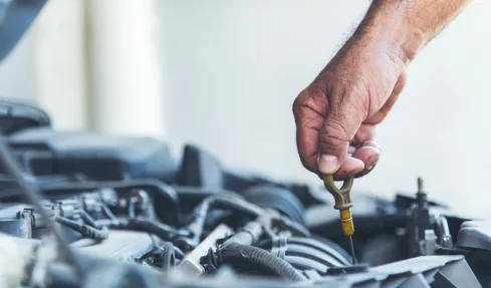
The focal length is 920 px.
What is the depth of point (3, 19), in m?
0.887
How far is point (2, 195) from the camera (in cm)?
129.7
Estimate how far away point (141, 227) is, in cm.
113.1
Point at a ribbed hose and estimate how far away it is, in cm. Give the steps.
Location: (258, 261)
Edge pixels: (221, 249), (304, 278)
Span in pixels = √((304 − 221)² + (278 − 249)²) = 88 px
True span ≈ 8.5 cm
Depth = focal length × true span / span in pixels = 920 × 8.5 / 88 = 88.9 cm
